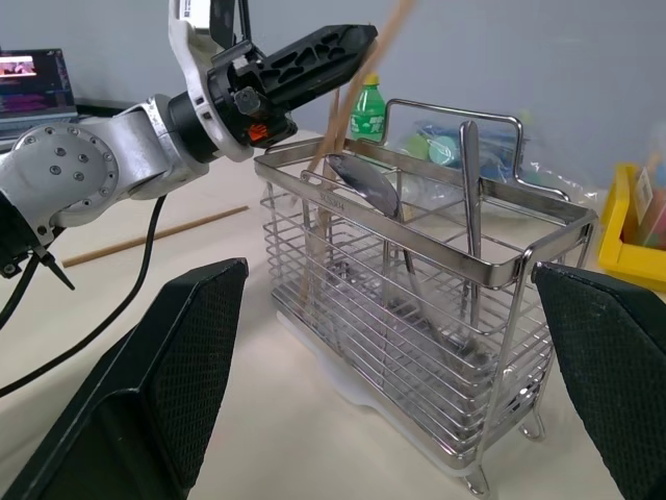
[request] How much is the distance from the shiny metal spoon at (360, 184) to the point at (630, 384)? Answer in millimeters.
[reply] 144 mm
[request] How much is the distance from the point at (230, 356) to the point at (316, 154)? Answer in millimeters.
[reply] 227 mm
[request] How much is the distance from the point at (625, 255) to the point at (155, 155)? Answer in millimeters.
[reply] 413 mm
[request] How much is the distance from the point at (26, 150) to the point at (157, 473)? Answer in millimeters.
[reply] 233 mm
[request] Less than 100 mm between the lens and the shiny metal spoon at (360, 184)? Reply YES or NO.
[reply] NO
[request] whats closer to the camera the point at (625, 255) or the point at (316, 154)
[reply] the point at (316, 154)
